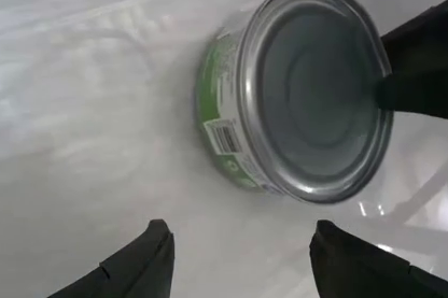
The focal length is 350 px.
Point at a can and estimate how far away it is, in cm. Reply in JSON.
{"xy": [295, 126], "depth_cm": 13.5}
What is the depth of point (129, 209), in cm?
13.6
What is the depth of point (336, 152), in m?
0.15
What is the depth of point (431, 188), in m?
0.25
